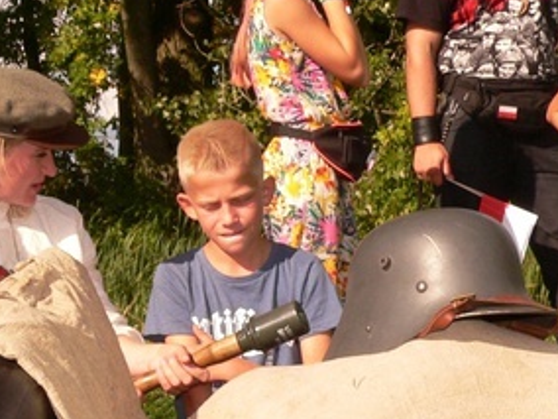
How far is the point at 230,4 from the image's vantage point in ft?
50.3

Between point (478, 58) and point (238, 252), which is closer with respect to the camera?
point (238, 252)

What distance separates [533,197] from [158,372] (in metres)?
2.36

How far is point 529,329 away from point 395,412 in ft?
1.97

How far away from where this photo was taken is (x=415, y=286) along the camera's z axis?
357 cm

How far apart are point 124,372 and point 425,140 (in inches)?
96.9

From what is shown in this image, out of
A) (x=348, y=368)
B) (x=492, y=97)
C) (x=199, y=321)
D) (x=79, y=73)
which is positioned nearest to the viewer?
(x=348, y=368)

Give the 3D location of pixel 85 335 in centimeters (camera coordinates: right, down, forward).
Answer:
(-35, 23, 288)

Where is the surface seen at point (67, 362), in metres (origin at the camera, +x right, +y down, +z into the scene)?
(-0.35, 0.25, 2.65)

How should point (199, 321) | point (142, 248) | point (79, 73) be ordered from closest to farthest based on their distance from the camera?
point (199, 321), point (142, 248), point (79, 73)

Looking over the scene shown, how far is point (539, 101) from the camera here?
5.47m

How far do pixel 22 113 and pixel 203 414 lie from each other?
4.03 ft

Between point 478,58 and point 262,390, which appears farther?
point 478,58

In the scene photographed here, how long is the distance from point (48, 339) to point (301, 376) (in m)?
0.67

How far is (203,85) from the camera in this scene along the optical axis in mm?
15342

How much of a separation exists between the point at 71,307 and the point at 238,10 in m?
12.4

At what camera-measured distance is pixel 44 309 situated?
286 centimetres

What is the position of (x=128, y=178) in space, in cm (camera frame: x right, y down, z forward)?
(-140, -30, 1500)

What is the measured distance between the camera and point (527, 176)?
555 centimetres

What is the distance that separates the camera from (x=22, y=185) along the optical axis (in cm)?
416

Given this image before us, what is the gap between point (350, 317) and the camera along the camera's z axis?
3.69 m

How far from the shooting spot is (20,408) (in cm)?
242

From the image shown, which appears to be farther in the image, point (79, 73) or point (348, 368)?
point (79, 73)
